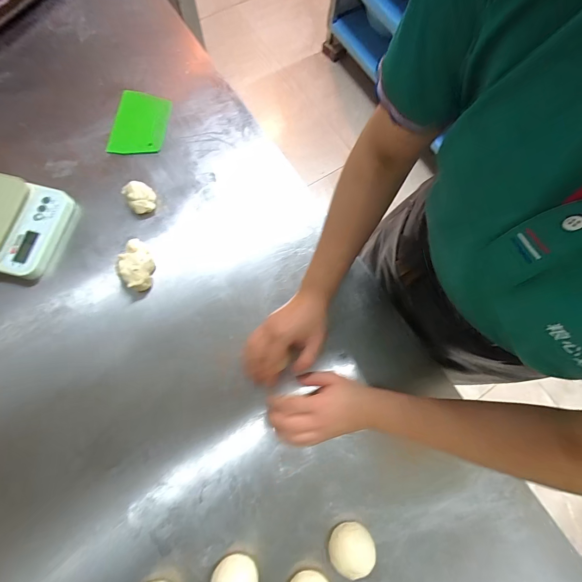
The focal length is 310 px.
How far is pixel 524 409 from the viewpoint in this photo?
13.09 inches

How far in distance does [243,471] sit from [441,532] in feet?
0.935

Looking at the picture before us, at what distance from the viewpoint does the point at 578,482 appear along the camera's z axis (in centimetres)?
27.8

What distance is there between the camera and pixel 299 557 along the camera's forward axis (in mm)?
403

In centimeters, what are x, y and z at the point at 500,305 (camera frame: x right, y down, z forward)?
(15.5, 1.0, 23.0)

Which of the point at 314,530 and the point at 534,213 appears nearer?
the point at 534,213

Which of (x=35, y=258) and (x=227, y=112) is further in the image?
(x=227, y=112)

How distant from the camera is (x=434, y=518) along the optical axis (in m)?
0.425

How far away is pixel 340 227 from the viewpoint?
40.2 centimetres

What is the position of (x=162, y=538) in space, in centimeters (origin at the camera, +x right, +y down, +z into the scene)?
(-16.8, 32.5, 40.7)

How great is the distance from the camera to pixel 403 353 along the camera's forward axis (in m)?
0.477

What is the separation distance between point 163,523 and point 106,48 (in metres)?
0.851

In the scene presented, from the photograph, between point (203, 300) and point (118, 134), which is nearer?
point (203, 300)

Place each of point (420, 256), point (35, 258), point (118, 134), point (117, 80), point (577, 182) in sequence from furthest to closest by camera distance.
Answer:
point (117, 80) > point (118, 134) > point (35, 258) > point (420, 256) > point (577, 182)

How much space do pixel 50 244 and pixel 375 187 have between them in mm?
497

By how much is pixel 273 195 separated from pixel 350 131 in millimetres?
556

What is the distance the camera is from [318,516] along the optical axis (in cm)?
41.6

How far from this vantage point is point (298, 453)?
43.7cm

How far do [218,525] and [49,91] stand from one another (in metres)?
0.807

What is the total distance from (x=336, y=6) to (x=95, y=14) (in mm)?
1277

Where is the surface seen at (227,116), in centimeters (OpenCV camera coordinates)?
(-11.9, -32.7, 58.1)

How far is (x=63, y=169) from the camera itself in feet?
1.760

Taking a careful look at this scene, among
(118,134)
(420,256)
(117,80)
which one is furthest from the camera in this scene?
(117,80)
